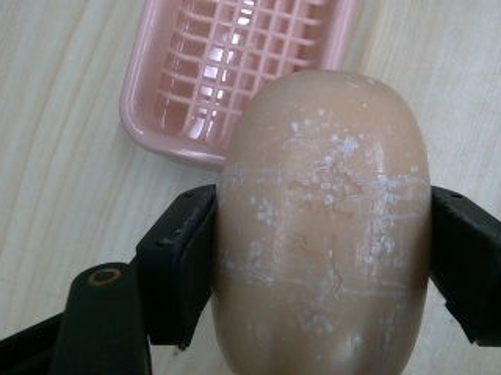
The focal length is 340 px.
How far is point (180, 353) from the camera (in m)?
0.17
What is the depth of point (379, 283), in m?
0.07
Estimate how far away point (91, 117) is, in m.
0.17
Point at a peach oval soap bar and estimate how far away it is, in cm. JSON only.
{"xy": [323, 216], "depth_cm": 7.2}
